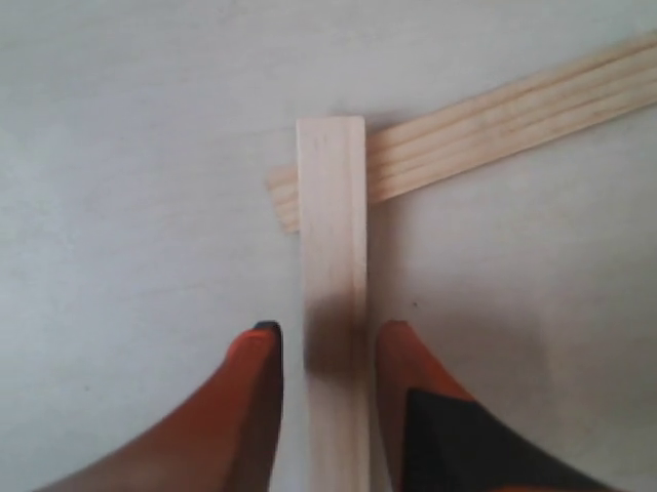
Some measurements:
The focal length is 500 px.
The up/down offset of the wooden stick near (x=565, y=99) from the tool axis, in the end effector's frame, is 5.5 cm up.
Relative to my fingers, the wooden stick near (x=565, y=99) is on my right.
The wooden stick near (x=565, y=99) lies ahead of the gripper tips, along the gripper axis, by 3.9 cm.
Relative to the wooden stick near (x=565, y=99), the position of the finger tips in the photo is lower.
